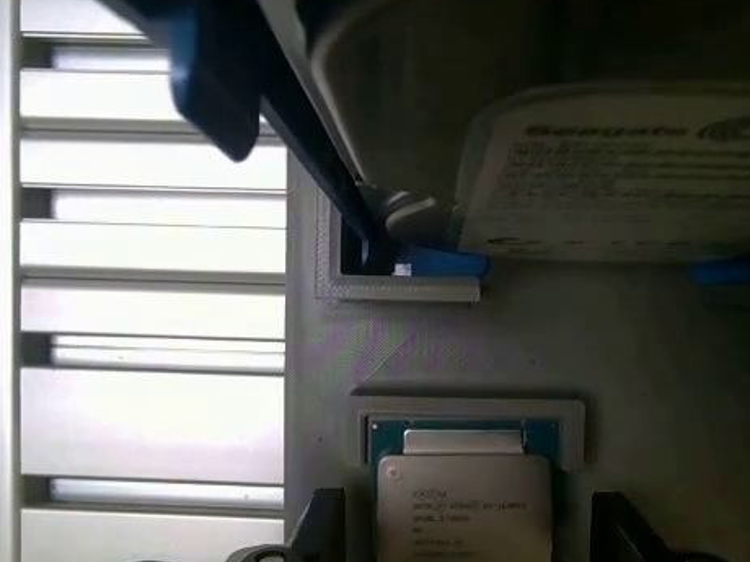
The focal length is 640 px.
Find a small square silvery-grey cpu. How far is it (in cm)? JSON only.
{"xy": [465, 522], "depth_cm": 15.3}
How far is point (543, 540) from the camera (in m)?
0.153
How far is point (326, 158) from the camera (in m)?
0.072
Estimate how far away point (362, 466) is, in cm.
15.9
